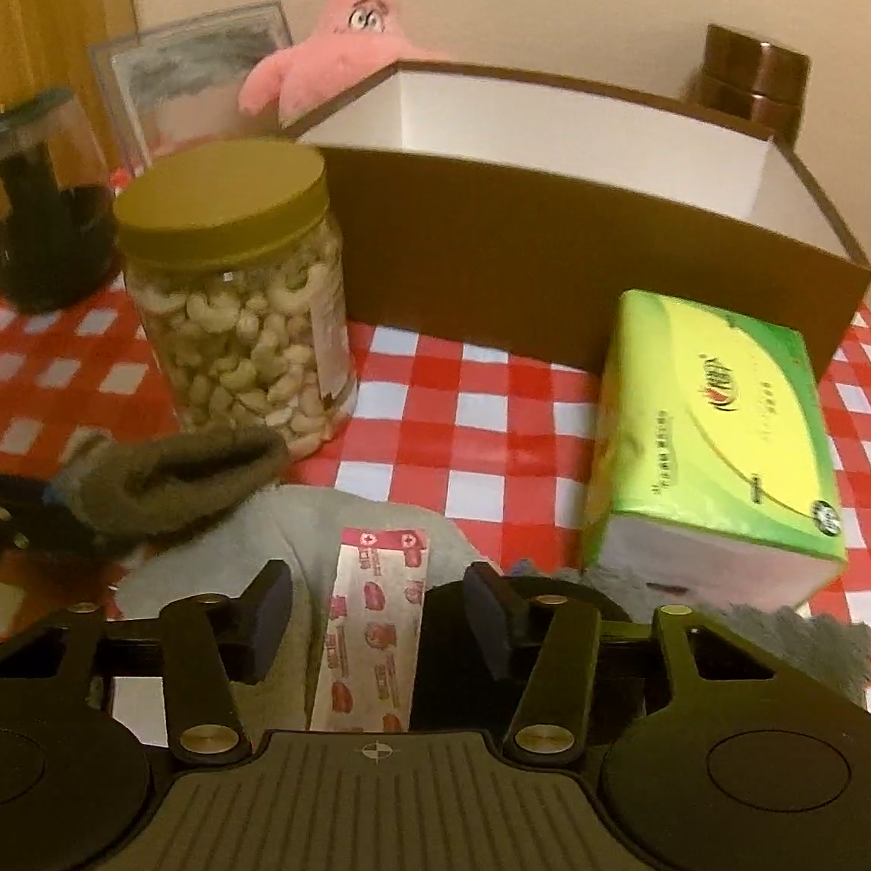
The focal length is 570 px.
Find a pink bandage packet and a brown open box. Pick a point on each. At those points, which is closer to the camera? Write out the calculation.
Pink bandage packet: pixel (374, 620), depth ≈ 17.4 cm
Brown open box: pixel (569, 229), depth ≈ 26.1 cm
Comparison: 17.4 < 26.1
Closer to the camera: pink bandage packet
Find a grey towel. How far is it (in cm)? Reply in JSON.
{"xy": [822, 635], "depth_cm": 13.3}
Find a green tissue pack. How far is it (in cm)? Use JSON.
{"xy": [715, 444], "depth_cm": 17.8}
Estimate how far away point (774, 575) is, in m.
0.167
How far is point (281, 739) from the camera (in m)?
0.061
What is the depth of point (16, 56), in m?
0.378
